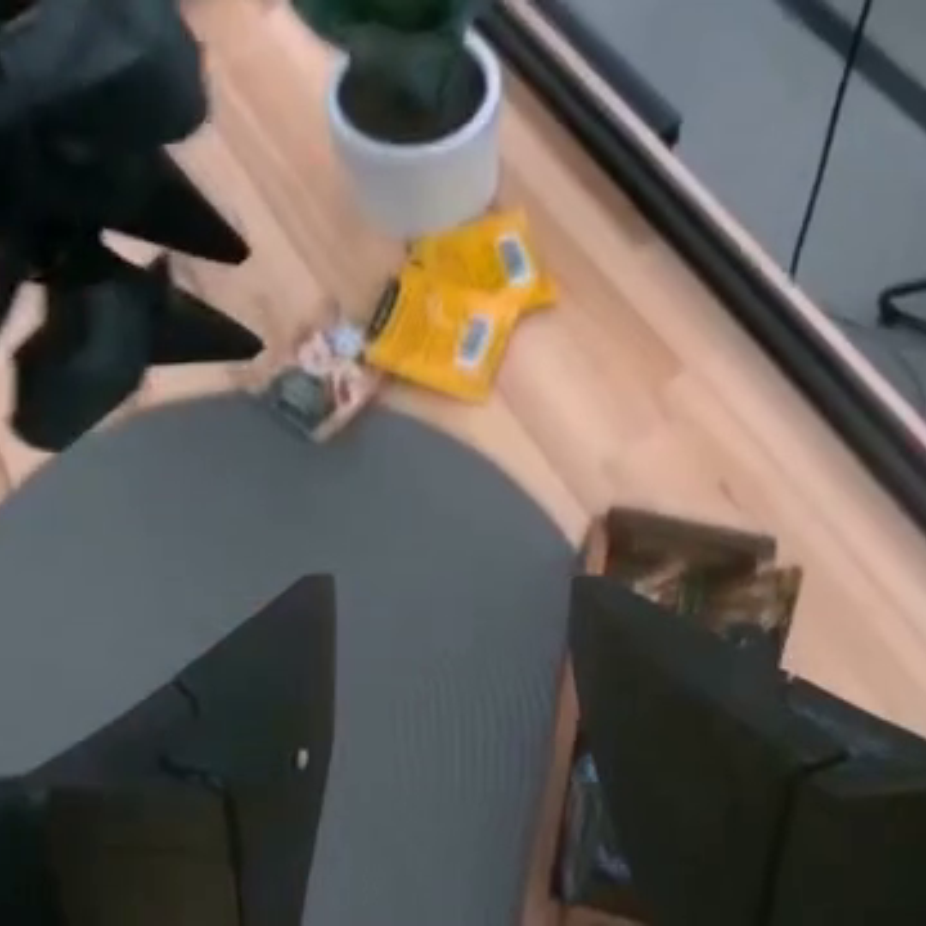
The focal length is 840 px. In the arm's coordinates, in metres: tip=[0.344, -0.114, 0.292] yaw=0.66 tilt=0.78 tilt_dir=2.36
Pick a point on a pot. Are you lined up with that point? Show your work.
Pot: at (428, 181)
Spot straight below the gripper: (492, 766)
Offset right in the image: about -0.018 m
Offset up in the image: about 0.291 m
Image right, in the arm's axes = (cos(yaw), sin(yaw)) = (cos(0.66), sin(0.66)) = (0.790, 0.613)
Image up, in the arm's axes = (-sin(yaw), cos(yaw)) = (-0.613, 0.790)
Move = offset right * image right + offset up * image up = -0.018 * (0.790, 0.613) + 0.291 * (-0.613, 0.790) = (-0.193, 0.219) m
Goal = tip + move = (0.344, -0.114) + (-0.193, 0.219) = (0.151, 0.105) m
Distance to move = sqrt((-0.193)^2 + 0.219^2) = 0.292 m
Lined up (within 0.02 m)? 0.292 >= 0.02, so no
